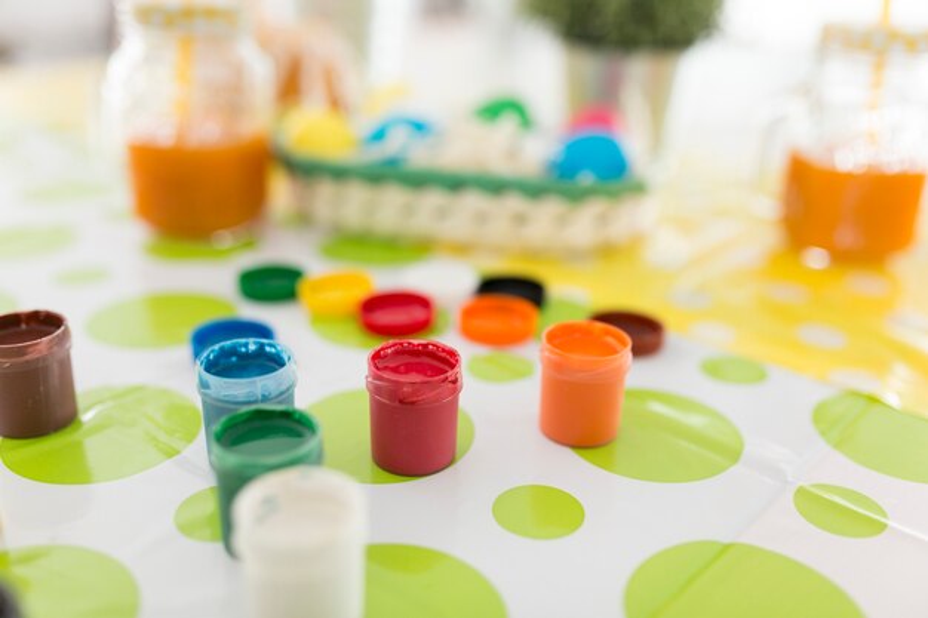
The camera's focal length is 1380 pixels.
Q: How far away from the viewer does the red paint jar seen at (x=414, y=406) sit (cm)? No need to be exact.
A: 43 centimetres, roughly.
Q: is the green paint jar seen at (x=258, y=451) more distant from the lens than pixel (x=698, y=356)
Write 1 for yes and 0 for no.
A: 0
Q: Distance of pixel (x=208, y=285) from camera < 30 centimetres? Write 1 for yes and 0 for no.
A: 0
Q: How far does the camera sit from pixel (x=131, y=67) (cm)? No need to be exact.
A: Its depth is about 61 centimetres.
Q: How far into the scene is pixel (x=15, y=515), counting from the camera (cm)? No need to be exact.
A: Estimated at 42 centimetres.
